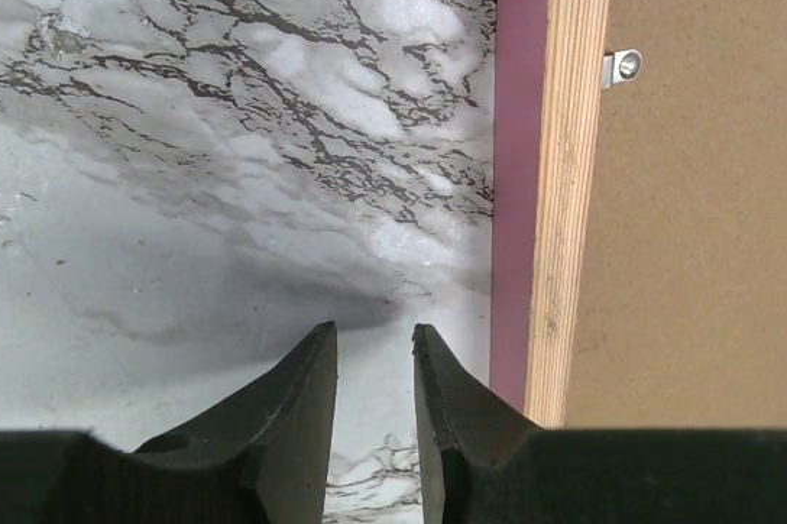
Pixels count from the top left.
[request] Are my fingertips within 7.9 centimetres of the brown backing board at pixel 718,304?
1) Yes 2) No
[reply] 2)
